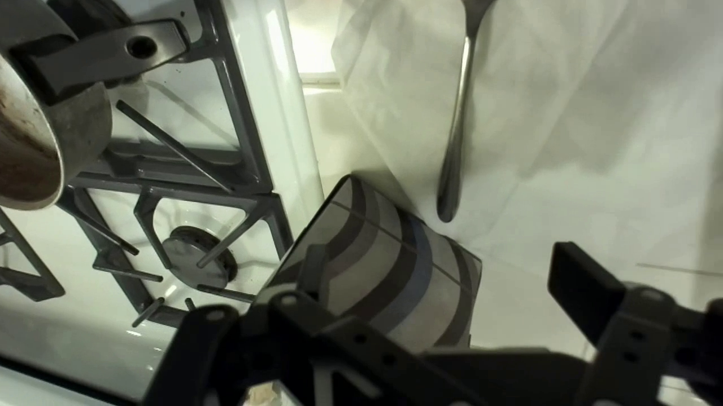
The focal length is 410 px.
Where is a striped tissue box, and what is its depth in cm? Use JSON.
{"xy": [390, 270], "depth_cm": 24.2}
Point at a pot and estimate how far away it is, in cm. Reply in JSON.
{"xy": [85, 127], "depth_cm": 27.5}
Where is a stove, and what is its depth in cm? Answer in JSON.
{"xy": [274, 84], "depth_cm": 27.1}
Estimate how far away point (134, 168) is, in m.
0.36
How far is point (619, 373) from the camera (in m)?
0.08
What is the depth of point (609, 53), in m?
0.19
